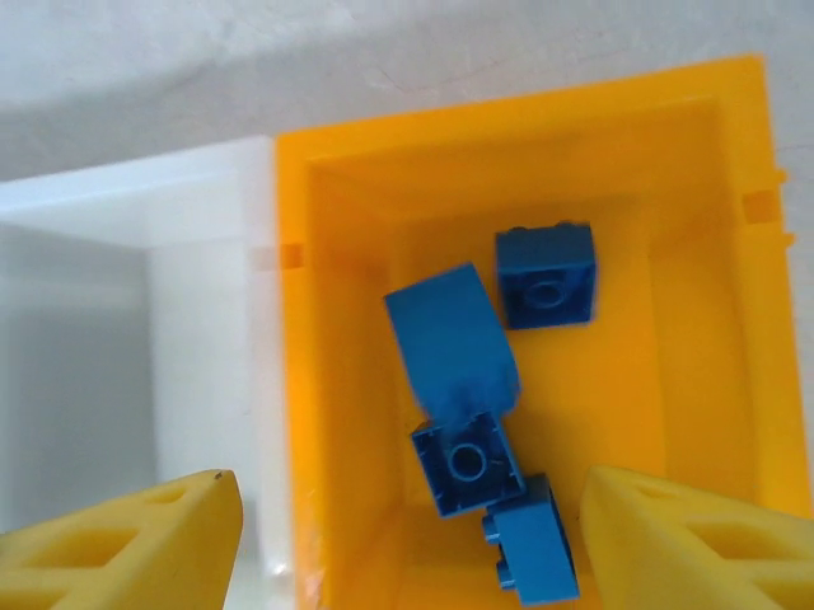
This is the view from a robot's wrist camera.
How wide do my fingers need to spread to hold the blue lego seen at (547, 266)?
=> Maybe 3.1 centimeters.
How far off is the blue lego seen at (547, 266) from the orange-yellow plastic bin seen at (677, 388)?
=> Somewhere around 5.9 centimeters.
